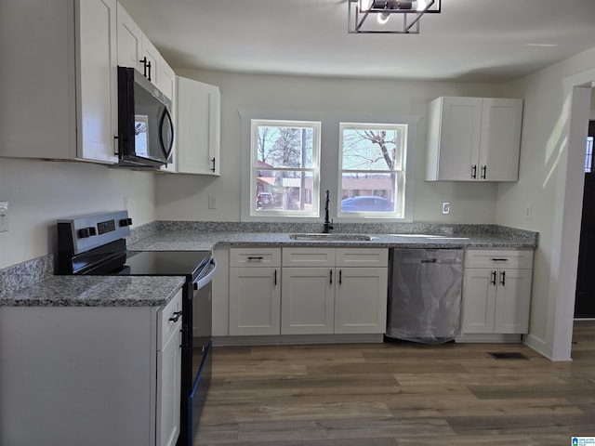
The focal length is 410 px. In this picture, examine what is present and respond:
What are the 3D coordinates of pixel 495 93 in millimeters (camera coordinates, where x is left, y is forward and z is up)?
(-1875, 3896, 1231)

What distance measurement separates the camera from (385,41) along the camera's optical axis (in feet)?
9.03

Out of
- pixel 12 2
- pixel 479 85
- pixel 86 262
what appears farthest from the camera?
pixel 479 85

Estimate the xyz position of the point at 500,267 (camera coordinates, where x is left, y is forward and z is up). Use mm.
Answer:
(-1676, 3387, -364)

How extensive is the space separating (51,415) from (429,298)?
8.80 ft

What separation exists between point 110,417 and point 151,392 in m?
0.18

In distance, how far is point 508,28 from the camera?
251 cm

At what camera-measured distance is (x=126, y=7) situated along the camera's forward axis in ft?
7.63

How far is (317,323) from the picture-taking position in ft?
10.9

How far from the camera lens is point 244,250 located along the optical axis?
10.6ft

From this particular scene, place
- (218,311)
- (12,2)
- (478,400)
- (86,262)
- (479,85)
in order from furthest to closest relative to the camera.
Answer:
(479,85)
(218,311)
(478,400)
(86,262)
(12,2)

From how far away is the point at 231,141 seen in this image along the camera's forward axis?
3703 millimetres

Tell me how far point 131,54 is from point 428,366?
279 cm

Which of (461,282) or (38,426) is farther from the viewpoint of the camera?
(461,282)

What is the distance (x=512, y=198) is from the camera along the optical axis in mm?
3711

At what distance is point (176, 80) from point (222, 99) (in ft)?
1.83

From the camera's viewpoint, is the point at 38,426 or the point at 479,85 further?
the point at 479,85

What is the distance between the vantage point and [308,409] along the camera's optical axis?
7.89 feet

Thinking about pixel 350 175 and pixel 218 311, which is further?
pixel 350 175

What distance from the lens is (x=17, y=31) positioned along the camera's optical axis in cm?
149

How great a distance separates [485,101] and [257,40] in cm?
206

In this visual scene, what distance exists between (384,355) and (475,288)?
0.96m

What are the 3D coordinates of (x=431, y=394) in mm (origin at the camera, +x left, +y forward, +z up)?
(-851, 2600, -1086)
